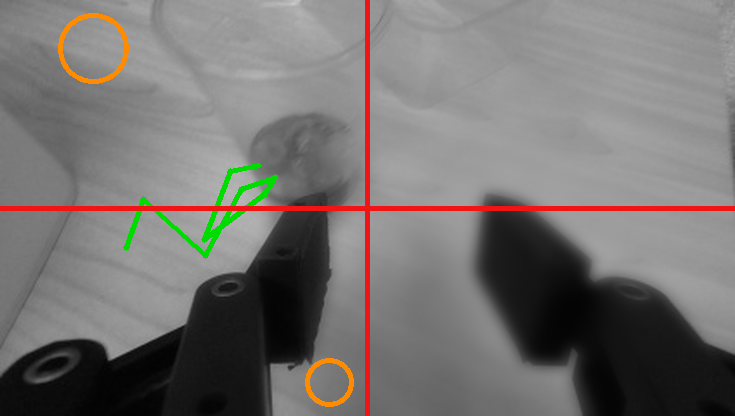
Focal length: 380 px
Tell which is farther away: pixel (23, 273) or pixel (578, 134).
Pixel (578, 134)
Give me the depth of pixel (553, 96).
22.5 cm
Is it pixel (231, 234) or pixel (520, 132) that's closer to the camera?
Pixel (231, 234)
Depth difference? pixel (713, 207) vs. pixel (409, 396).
4.4 cm
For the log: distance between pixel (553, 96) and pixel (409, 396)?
18.7 cm
